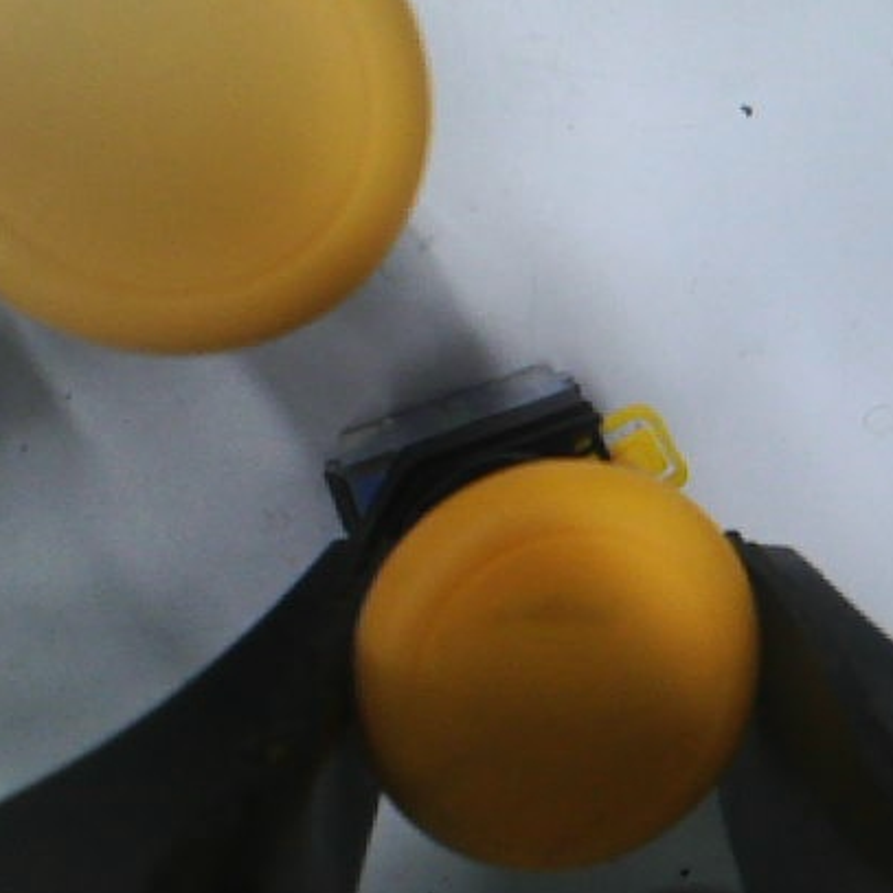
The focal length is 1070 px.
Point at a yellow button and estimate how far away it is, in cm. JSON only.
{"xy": [558, 659], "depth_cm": 9.8}
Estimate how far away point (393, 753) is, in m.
0.097
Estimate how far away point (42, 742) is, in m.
0.158
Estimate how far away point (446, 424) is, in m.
0.149
